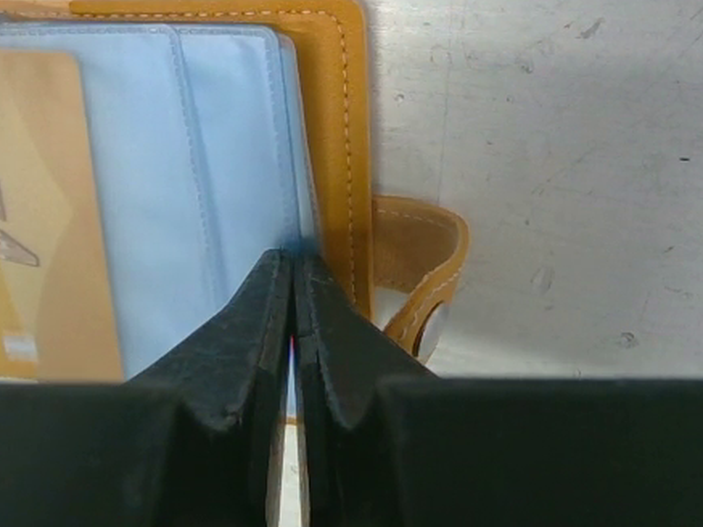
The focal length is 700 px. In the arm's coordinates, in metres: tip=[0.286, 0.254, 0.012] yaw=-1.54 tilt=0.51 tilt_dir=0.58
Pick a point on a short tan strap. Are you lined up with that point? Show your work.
Short tan strap: pixel (422, 238)
Spot straight below the gripper: (298, 251)
Gap right in the picture: about 0.027 m
Gap up in the picture: about 0.009 m
Picture right, in the arm's axes = (cos(yaw), sin(yaw)) = (cos(-1.54), sin(-1.54)) = (0.031, -1.000)
Picture up, in the arm's axes = (-sin(yaw), cos(yaw)) = (1.000, 0.031)
Move = gap right * picture right + gap up * picture up = 0.027 * (0.031, -1.000) + 0.009 * (1.000, 0.031) = (0.010, -0.027) m
Target = tip + move = (0.286, 0.254) + (0.010, -0.027) = (0.296, 0.227) m
Length of the move = sqrt(0.010^2 + (-0.027)^2) = 0.029 m
Lined up (within 0.02 m)? 0.029 >= 0.02, so no
